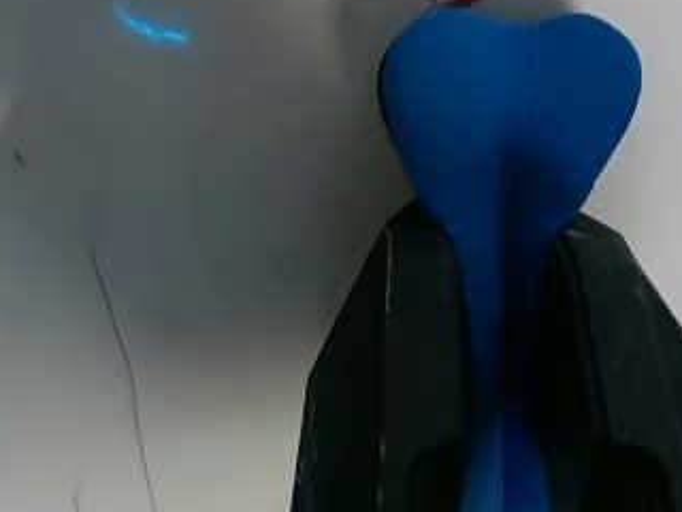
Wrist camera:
**Find the depth of the point @ (501, 120).**
105 mm.

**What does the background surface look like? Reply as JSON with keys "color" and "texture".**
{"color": "pale grey", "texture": "smooth"}

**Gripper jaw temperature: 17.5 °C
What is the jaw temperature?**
The gripper jaw temperature is 17.5 °C.

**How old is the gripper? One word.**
Unknown

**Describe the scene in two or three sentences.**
A dark gripper with a smooth blue piece between its jaws, flared into two rounded lobes at the tip, is over a pale grey surface. Thin dark marks run along the lower left, and a bright blue streak of light shows at the upper left. A bit of something red is just visible at the top edge.

